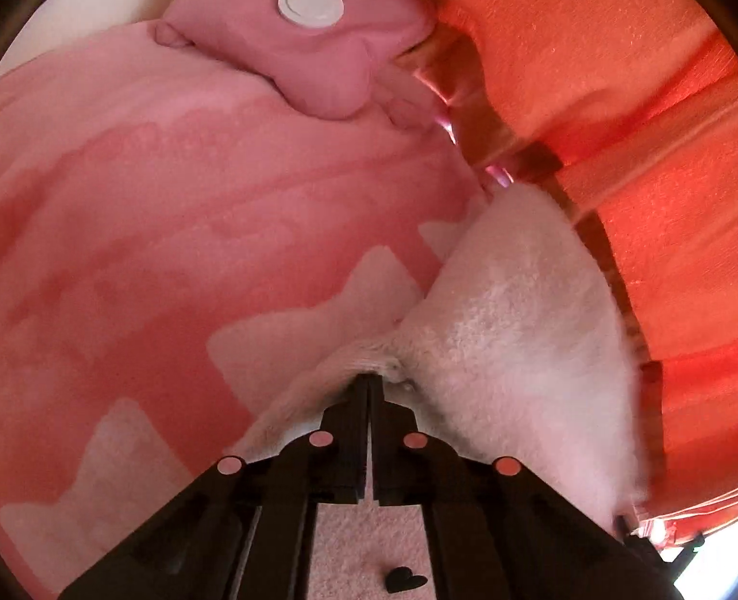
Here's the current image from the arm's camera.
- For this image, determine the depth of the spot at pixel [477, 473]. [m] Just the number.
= 0.070
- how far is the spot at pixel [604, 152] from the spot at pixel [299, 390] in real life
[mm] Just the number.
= 284
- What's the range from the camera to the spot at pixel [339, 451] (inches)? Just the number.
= 3.0
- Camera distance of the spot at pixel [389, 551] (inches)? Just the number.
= 3.8
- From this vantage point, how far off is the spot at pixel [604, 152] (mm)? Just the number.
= 169
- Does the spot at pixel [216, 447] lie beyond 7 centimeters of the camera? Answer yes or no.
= yes
